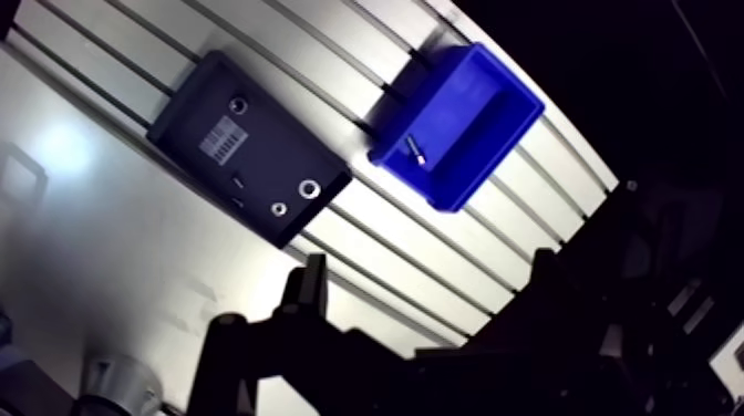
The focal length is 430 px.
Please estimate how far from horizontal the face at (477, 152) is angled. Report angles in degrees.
84°
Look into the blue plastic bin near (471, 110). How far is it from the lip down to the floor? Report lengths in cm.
7.1 centimetres
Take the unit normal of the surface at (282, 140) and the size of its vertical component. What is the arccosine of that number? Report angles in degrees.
1°
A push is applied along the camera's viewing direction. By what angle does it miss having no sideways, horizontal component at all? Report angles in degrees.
24°
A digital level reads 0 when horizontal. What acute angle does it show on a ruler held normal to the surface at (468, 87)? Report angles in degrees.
88°
